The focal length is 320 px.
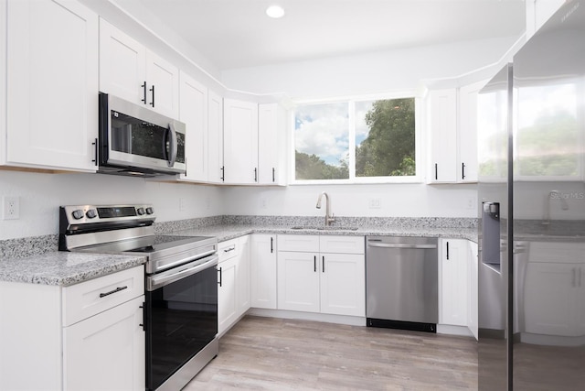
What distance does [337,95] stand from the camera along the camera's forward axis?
145 inches

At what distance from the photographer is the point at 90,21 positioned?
1.76 m

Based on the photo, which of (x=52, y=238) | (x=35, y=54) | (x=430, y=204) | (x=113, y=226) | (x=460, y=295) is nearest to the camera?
(x=35, y=54)

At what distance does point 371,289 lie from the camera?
9.82ft

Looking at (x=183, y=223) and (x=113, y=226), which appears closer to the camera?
(x=113, y=226)

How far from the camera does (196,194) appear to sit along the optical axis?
344 cm

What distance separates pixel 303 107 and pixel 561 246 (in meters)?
3.30

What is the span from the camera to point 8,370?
1.34 meters

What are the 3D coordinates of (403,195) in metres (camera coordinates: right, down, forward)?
(1.22, 0.00, 3.49)

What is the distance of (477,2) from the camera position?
264cm

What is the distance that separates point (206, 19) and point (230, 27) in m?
0.23

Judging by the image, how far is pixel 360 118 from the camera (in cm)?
374

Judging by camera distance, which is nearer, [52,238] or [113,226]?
[52,238]

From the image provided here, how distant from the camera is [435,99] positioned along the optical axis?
10.2 feet

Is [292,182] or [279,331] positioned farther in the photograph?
[292,182]

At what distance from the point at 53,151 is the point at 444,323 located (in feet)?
10.4

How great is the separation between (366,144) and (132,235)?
2.61m

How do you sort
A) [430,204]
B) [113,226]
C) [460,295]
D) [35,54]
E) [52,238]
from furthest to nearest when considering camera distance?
1. [430,204]
2. [460,295]
3. [113,226]
4. [52,238]
5. [35,54]

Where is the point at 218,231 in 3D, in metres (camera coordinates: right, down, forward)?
(-0.72, 0.35, 3.11)

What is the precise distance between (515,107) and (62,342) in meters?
1.97

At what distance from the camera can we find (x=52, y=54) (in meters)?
1.55

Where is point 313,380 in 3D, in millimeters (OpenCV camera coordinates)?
(139, 1243, 2143)

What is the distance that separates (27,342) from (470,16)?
3.82 m
